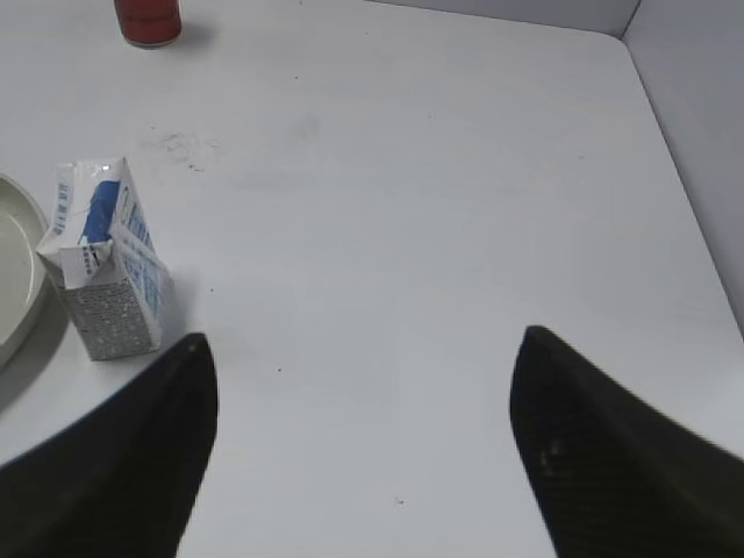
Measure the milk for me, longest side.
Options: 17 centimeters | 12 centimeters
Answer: 12 centimeters
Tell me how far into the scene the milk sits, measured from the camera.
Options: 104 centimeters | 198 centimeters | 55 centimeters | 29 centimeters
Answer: 29 centimeters
